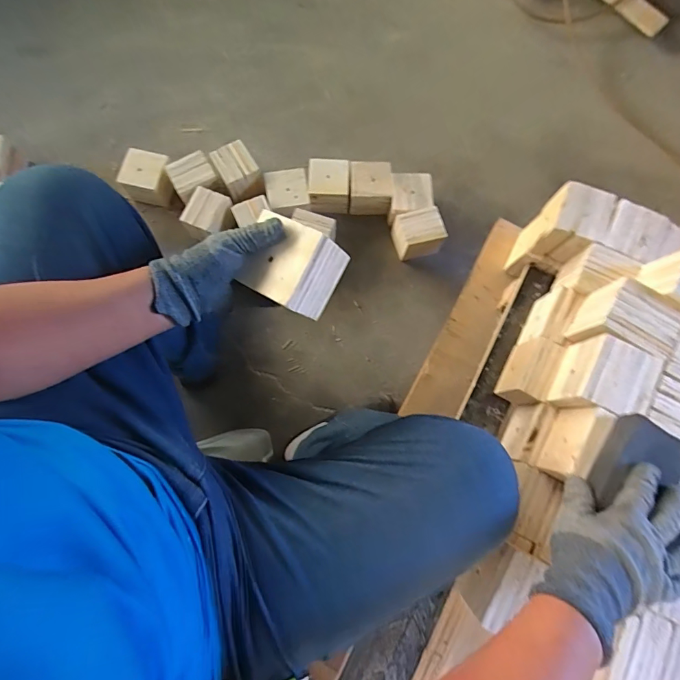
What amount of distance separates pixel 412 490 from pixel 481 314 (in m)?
0.472

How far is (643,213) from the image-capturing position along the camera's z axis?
2.166 feet

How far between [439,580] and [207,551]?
0.240 metres

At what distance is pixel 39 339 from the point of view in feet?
1.271

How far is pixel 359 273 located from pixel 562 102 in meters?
0.747

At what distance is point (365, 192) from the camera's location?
3.141 ft

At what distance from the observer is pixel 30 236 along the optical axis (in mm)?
435

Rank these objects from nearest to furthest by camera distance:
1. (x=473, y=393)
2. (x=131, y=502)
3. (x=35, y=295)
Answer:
(x=131, y=502) < (x=35, y=295) < (x=473, y=393)

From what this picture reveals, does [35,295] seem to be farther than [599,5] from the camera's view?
No

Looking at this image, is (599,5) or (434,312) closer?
(434,312)

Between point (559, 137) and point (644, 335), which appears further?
point (559, 137)

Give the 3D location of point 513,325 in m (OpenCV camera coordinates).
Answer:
(0.305, -0.025, 0.721)

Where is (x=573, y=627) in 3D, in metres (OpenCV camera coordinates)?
(0.194, 0.238, 0.340)

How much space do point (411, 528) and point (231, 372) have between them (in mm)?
583

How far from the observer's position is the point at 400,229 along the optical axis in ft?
2.999

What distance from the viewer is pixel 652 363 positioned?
51.8cm

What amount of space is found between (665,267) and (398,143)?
0.774 metres

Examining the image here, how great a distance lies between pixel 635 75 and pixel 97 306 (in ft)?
4.993

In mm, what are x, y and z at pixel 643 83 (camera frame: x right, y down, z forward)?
(870, -734, 1175)

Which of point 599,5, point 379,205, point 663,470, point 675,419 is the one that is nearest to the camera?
point 663,470

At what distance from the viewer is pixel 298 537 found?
1.419ft

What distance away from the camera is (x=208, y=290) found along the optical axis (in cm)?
46.7

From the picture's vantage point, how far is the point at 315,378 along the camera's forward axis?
0.918m
